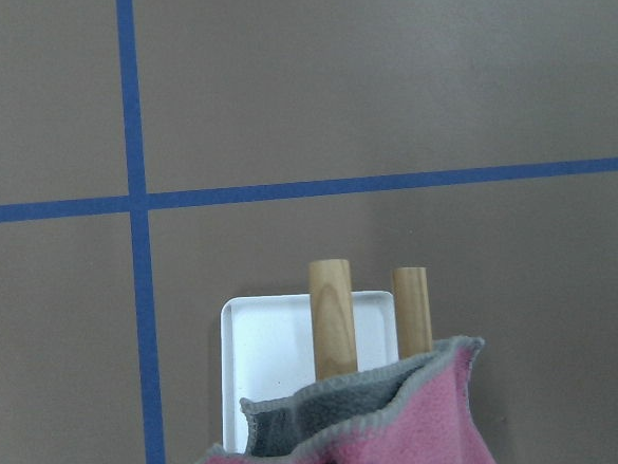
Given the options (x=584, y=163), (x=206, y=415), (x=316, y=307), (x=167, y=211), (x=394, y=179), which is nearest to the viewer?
(x=316, y=307)

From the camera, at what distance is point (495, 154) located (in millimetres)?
343

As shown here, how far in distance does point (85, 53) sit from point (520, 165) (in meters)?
0.298

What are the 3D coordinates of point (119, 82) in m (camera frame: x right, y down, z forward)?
(-0.118, -0.093, 0.307)

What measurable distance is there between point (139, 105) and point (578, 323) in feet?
1.043

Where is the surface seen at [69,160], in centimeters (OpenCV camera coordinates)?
(-14.1, -4.2, 29.1)

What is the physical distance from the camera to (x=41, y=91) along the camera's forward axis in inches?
11.70

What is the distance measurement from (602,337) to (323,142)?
22.8cm

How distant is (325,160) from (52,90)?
172mm

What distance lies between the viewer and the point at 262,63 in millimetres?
327

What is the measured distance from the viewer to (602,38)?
382 millimetres

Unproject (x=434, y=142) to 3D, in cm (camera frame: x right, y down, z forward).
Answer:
(8.6, -6.2, 33.6)

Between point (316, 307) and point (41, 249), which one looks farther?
point (41, 249)

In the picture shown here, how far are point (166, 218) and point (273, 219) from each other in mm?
64

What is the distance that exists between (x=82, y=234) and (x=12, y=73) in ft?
0.358

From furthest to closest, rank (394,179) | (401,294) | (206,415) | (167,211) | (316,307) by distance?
1. (394,179)
2. (167,211)
3. (206,415)
4. (401,294)
5. (316,307)

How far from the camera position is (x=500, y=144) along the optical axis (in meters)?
0.345

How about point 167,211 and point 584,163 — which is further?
point 584,163

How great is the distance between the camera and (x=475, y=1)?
36.8 centimetres

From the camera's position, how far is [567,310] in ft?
1.072

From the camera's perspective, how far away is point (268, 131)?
31.7 centimetres

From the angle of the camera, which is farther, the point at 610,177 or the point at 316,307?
the point at 610,177

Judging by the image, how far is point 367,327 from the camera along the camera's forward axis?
300 mm
